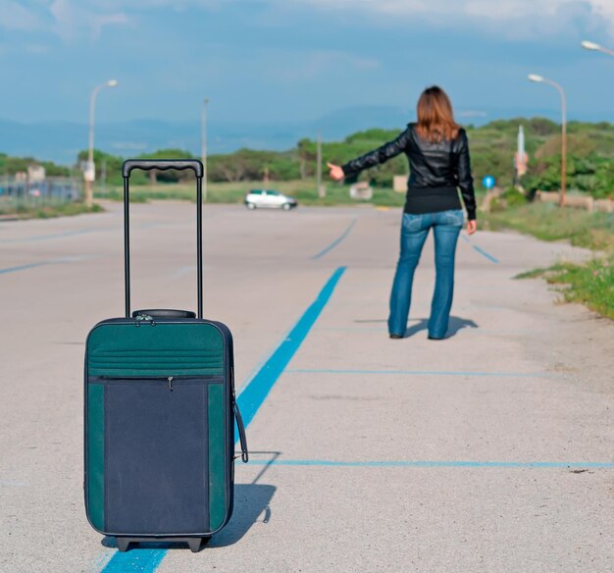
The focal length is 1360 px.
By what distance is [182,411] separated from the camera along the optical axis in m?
4.78

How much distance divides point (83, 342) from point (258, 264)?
39.2 feet

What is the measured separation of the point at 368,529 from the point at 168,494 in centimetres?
83

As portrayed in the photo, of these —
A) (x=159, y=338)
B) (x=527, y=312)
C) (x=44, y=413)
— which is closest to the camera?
(x=159, y=338)

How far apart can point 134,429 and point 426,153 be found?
21.7 feet

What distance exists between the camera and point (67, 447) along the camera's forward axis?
6.63m

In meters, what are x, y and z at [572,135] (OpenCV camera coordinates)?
(15.41, -8.75, 78.94)

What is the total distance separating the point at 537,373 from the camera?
9430 millimetres

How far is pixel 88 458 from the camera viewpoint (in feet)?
15.8

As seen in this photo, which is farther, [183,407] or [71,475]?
[71,475]

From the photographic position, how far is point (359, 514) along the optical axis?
536 centimetres

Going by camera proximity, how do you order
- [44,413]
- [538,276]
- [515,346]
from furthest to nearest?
[538,276] → [515,346] → [44,413]

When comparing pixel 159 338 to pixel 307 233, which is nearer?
pixel 159 338

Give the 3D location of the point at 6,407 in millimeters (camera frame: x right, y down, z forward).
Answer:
(-1717, 692, 7762)

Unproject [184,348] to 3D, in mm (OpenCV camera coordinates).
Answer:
(-425, 217, 4730)

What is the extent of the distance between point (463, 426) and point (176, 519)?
2.85m

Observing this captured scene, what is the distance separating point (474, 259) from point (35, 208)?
36716mm

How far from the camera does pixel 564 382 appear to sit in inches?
354

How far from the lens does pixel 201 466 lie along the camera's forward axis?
4.77 m

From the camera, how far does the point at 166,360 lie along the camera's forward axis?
4734mm

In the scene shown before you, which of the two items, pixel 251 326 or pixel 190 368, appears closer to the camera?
pixel 190 368

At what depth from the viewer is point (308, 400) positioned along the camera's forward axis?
8.09 meters

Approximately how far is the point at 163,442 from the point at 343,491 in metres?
1.22
